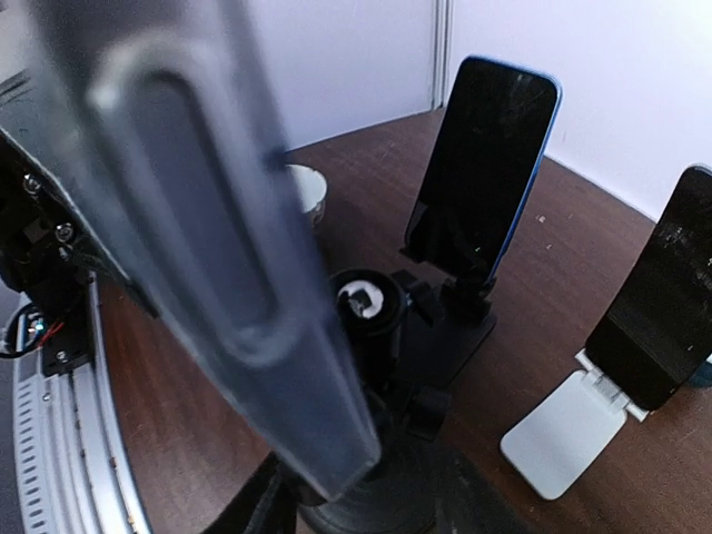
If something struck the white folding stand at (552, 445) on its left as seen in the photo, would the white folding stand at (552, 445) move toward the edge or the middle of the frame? the edge
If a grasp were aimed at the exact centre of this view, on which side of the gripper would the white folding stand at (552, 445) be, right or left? right
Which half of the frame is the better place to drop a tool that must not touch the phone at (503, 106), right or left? left
